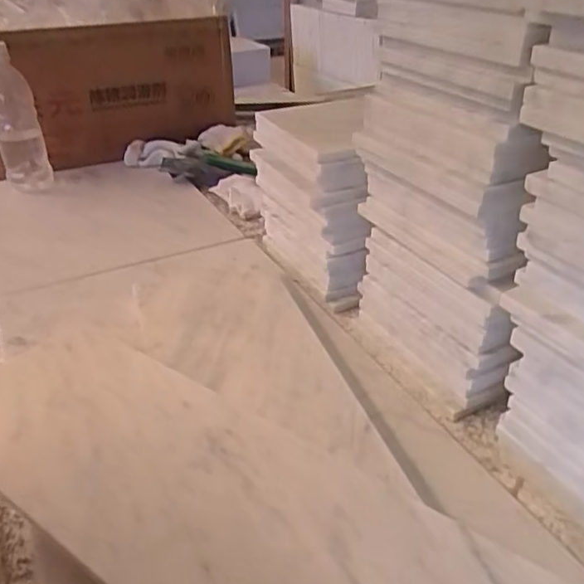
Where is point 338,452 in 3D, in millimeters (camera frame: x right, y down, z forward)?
(33, 113, 420)

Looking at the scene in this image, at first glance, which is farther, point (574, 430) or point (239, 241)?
point (239, 241)

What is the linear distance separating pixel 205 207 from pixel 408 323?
425mm

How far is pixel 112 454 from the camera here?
41.1 cm

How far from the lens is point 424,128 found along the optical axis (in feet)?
1.479

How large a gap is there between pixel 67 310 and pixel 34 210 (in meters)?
0.324

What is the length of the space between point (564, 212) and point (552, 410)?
14.1 cm

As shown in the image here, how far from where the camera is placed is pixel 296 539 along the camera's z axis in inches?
14.02

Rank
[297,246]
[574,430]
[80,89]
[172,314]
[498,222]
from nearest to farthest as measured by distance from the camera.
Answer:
[574,430], [498,222], [172,314], [297,246], [80,89]

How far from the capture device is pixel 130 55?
95.0cm

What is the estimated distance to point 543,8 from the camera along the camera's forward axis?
295 mm

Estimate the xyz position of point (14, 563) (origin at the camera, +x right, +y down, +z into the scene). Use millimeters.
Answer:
(-180, 176, 386)

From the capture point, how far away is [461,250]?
0.448 meters

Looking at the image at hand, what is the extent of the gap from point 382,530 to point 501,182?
0.240 metres

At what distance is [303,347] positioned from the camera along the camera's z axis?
530mm

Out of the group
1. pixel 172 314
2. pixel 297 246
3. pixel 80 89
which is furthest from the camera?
pixel 80 89

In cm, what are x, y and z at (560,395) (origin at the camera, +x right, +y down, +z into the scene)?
(17.3, 6.6, 38.5)

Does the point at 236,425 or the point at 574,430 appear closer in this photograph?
the point at 574,430

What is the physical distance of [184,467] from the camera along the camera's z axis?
0.400 metres

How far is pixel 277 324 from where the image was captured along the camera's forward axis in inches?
21.83

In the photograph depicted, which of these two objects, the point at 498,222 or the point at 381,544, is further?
the point at 498,222

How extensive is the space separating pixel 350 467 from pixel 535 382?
137 millimetres

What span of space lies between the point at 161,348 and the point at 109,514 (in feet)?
0.574
